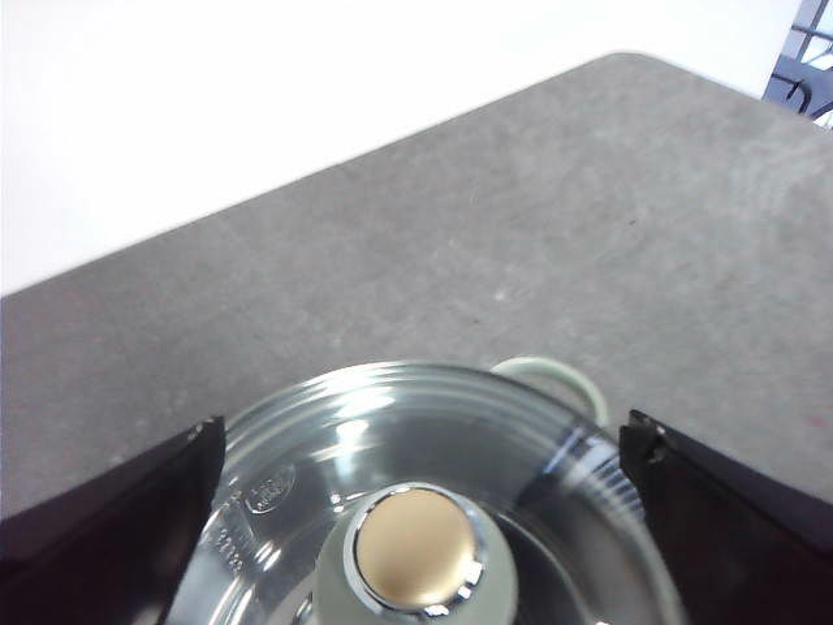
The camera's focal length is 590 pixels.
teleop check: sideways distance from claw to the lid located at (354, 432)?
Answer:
Left by 38 millimetres.
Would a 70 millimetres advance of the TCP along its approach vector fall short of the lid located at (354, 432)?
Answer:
Yes.
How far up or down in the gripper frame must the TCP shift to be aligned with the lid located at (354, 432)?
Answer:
Down by 97 millimetres.
